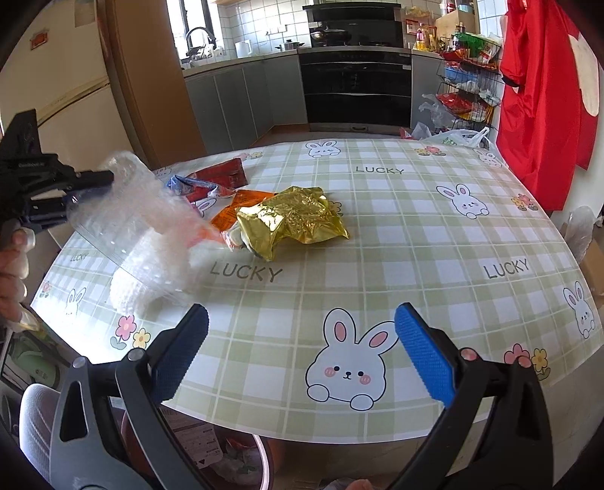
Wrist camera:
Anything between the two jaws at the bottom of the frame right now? No, they're open and empty.
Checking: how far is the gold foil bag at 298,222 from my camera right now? About 27.9cm
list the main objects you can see A table with a bunny-print cover, a gold foil wrapper, other red, orange and blue wrappers, clear plastic, a black oven, a sink faucet, a wire rack of goods, a hanging red garment and a bin under the table.
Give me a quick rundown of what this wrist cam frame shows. A table with a green and white checked bunny-print cover sits in a kitchen, with crumpled wrappers and clear plastic on it. A second gripper reaches in from the left at the plastic. Behind are grey cabinets, a black oven and a red garment hanging on the right.
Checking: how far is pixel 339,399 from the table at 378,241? About 19.0cm
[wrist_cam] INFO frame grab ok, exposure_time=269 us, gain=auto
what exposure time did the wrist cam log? It logged an exposure time of 269 us.
